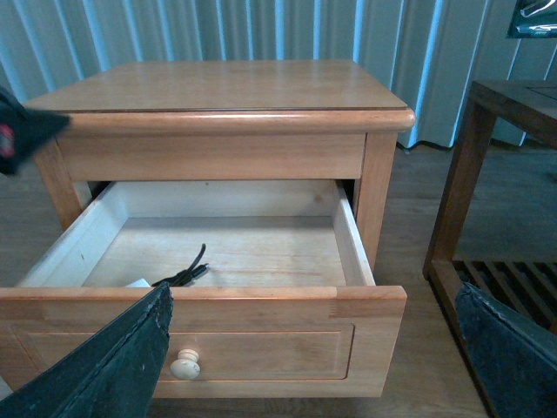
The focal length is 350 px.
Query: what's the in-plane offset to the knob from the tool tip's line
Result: Left 8.8 centimetres; down 19.1 centimetres
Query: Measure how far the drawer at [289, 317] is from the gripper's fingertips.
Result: 19.4 centimetres
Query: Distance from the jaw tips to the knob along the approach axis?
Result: 11.0 centimetres
